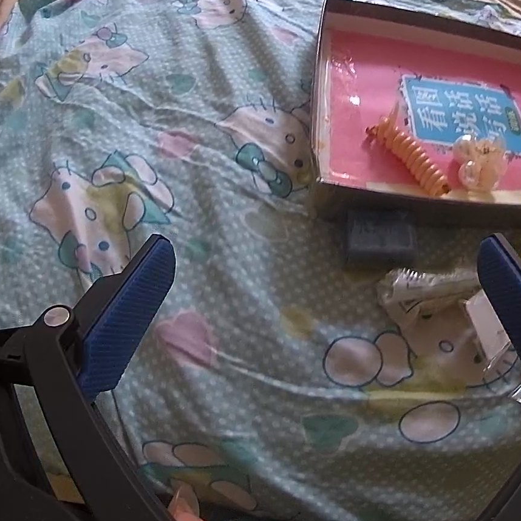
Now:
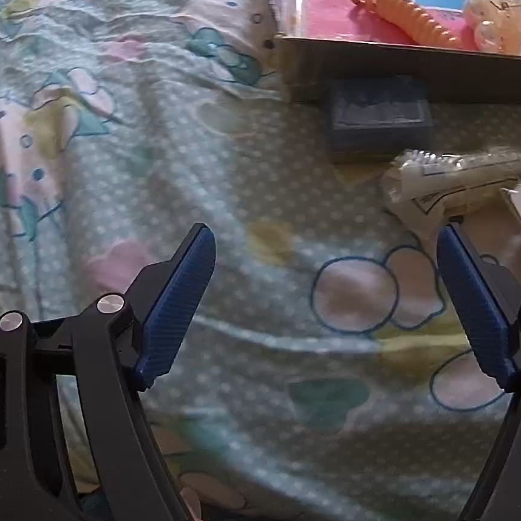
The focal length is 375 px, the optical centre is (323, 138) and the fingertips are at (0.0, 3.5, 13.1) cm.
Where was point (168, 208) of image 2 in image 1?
[223, 292]
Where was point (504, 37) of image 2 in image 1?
[481, 178]
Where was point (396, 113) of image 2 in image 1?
[393, 240]
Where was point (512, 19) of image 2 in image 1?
[490, 162]
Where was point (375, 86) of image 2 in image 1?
[380, 217]
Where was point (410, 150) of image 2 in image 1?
[400, 268]
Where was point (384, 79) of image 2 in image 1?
[387, 212]
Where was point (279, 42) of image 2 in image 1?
[316, 181]
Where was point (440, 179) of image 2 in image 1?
[419, 291]
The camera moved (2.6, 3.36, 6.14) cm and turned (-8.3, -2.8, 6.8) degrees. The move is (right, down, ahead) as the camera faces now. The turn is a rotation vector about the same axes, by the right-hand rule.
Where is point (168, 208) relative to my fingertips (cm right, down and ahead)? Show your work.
Match in image 1: (223, 292)
Lens distortion: large, but it mostly cancels out here
Corrected for the turn = (223, 292) rotated by (8.3, 2.8, -6.8) degrees = (261, 239)
Parallax in x = 261 - 168 = 93 px
Pixels from centre = 261 - 323 = -62 px
Depth = (focal length * move right - pixels from centre * move ahead) / parallax = (375 * 2.6 - (-62) * 6.14) / 93 = (975 - (-380.68)) / 93 = 1355.68 / 93 = 14.6 cm
Right of the camera ~ -6.5 cm
Down from the camera ~ 3.0 cm
From the fingertips = (right, down, depth) - fingertips = (-6.5, 3.0, 14.6) - (0.0, 3.5, 13.1) = (-6.5, -0.5, 1.5) cm
Between the fingers? no
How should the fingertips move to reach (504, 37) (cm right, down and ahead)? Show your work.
Match in image 1: (481, 178)
Lens distortion: too large to triangulate
Depth by eye ~ 18.8 cm
Right of the camera ~ 10.2 cm
Down from the camera ~ -5.6 cm
From the fingertips = (right, down, depth) - fingertips = (10.2, -5.6, 18.8) - (0.0, 3.5, 13.1) = (10.2, -9.1, 5.7) cm
Between the fingers? no
